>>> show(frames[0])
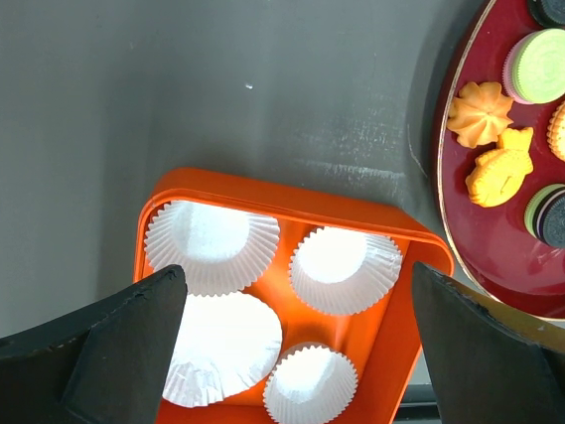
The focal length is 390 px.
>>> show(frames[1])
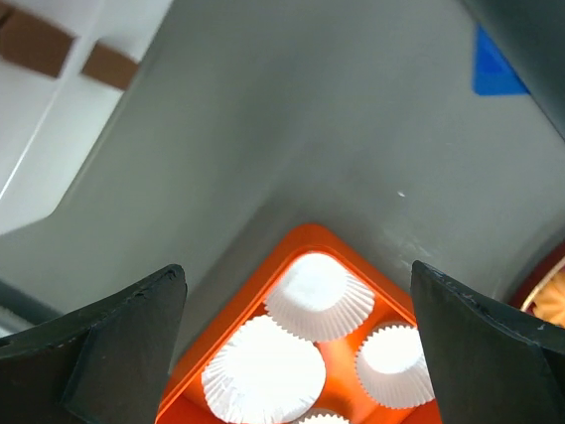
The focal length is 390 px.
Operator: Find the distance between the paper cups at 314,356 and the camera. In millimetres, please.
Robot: 294mm
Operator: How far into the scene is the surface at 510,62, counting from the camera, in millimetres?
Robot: 262mm
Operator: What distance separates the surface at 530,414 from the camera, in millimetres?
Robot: 69mm
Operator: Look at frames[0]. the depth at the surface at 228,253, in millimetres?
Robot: 263mm
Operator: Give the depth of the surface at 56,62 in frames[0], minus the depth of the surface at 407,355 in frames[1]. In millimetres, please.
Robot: -91mm
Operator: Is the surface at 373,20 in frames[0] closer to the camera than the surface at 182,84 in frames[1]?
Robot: yes
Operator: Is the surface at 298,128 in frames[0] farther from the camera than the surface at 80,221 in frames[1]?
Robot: no
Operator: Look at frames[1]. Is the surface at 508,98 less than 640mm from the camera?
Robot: yes
